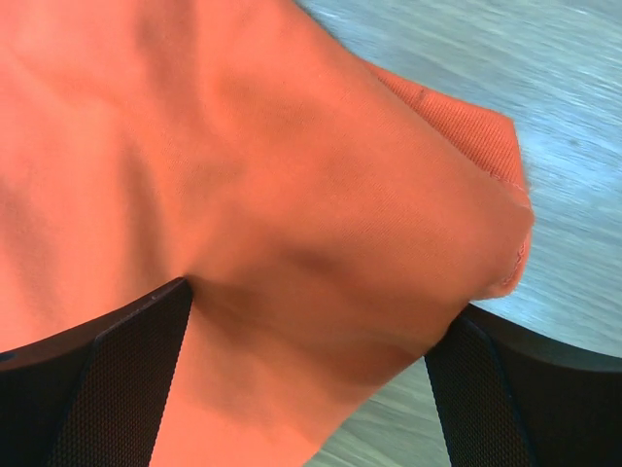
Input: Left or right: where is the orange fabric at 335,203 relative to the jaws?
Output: Right.
